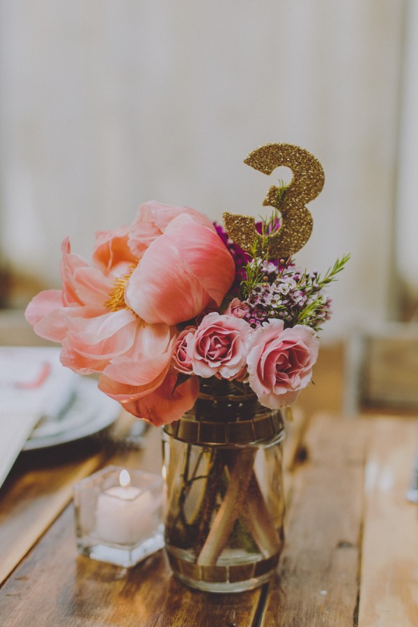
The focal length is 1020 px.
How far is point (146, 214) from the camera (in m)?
0.639
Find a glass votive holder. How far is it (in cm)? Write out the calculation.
Pixel: (119, 515)
Opposite edges: (117, 564), (121, 468)
Apparent span = sqrt((121 - 117)**2 + (564 - 468)**2) = 96 px
True span ~ 6.6 cm
Distance = focal length * true span / apparent span = 1020 * 6.6 / 96 = 70.1 cm
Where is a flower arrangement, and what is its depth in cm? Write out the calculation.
Pixel: (214, 346)
Opposite edges: (193, 210), (221, 590)
Apparent span = sqrt((221 - 193)**2 + (590 - 210)**2) = 381 px
True span ~ 23.4 cm
Distance = focal length * true span / apparent span = 1020 * 23.4 / 381 = 62.6 cm
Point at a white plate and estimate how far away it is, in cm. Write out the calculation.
Pixel: (76, 418)
Opposite edges: (24, 450), (111, 398)
Apparent span = sqrt((111 - 24)**2 + (450 - 398)**2) = 101 px
True span ~ 8.9 cm
Distance = focal length * true span / apparent span = 1020 * 8.9 / 101 = 89.9 cm
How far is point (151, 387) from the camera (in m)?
0.597
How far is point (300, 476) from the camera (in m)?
0.840
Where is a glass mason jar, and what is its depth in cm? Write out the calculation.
Pixel: (223, 490)
Opposite edges: (221, 590), (226, 381)
Apparent span = sqrt((226 - 221)**2 + (590 - 381)**2) = 209 px
True span ~ 13.2 cm
Distance = focal length * true span / apparent span = 1020 * 13.2 / 209 = 64.4 cm
